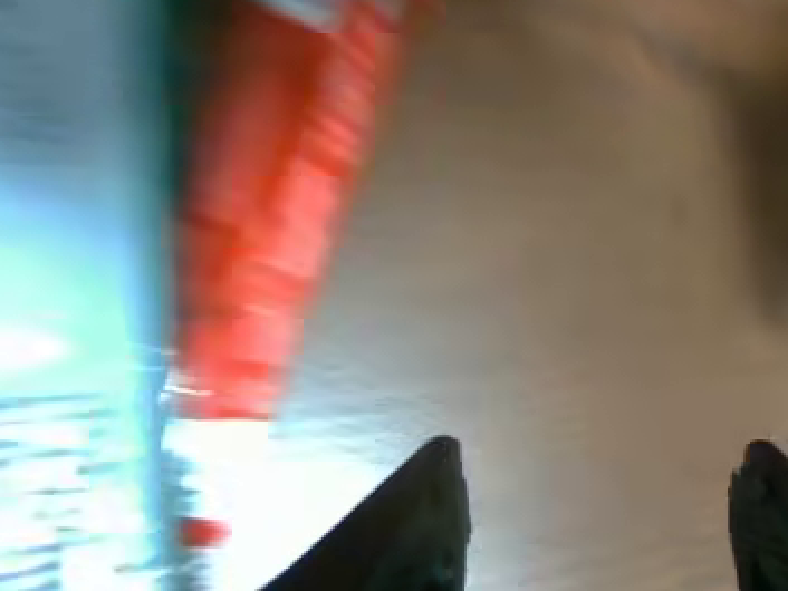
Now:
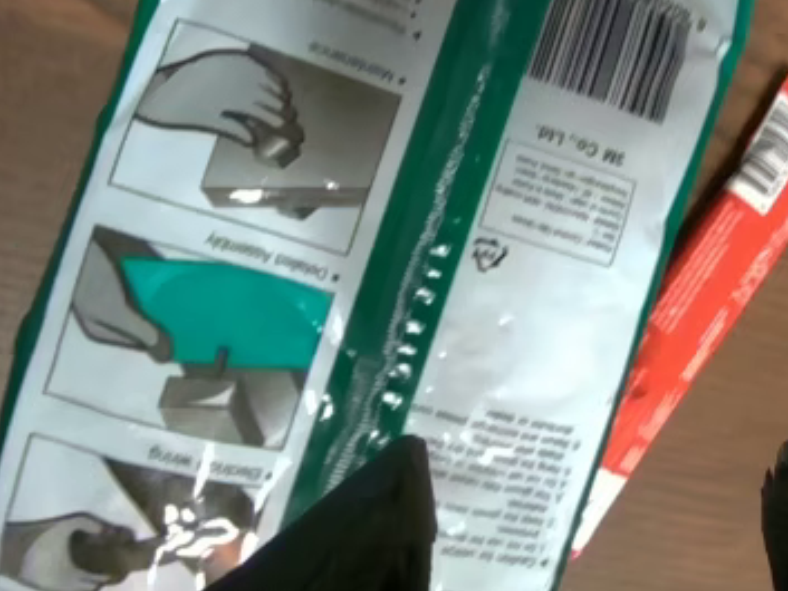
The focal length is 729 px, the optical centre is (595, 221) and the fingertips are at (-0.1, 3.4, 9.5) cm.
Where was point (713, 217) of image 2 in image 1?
[237, 50]
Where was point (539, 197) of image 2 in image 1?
out of view
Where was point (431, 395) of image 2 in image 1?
out of view
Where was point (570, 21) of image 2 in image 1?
out of view
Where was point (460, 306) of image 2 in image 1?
out of view
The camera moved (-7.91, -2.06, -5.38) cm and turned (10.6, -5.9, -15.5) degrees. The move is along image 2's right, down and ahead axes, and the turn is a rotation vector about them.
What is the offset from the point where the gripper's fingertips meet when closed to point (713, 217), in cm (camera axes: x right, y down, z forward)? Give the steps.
In image 1: (237, 50)
Lens distortion: small
Corrected for the turn = (237, 50) rotated by (-10.6, 5.9, 15.5) degrees = (372, 118)
Parallax in x = 372 - 713 = -341 px
Pixels from centre = 372 - 595 = -223 px
Depth = (focal length * move right - pixels from centre * move ahead) / parallax = (729 * (-7.91) - (-223) * (-5.38)) / (-341) = (-5766.39 - 1199.74) / (-341) = -6966.13 / (-341) = 20.4 cm
Right of the camera = (x - centre x) * depth / focal length = (713 - 595) * 20.4 / 729 = 3.3 cm
Down from the camera = (y - centre y) * depth / focal length = (217 - 221) * 20.4 / 729 = -0.1 cm
Offset = (right, down, depth) - fingertips = (3.3, -0.1, 20.4) - (-0.1, 3.4, 9.5) = (3.4, -3.5, 10.9) cm
Between the fingers? no
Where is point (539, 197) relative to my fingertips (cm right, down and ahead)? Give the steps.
In image 1: out of view, so can't triangulate
Depth ≈ 17.9 cm
Right of the camera = (x - centre x) * depth / focal length = (539 - 595) * 17.9 / 729 = -1.4 cm
Down from the camera = (y - centre y) * depth / focal length = (197 - 221) * 17.9 / 729 = -0.6 cm
Offset = (right, down, depth) - fingertips = (-1.4, -0.6, 17.9) - (-0.1, 3.4, 9.5) = (-1.3, -4.0, 8.4) cm
Between the fingers? no
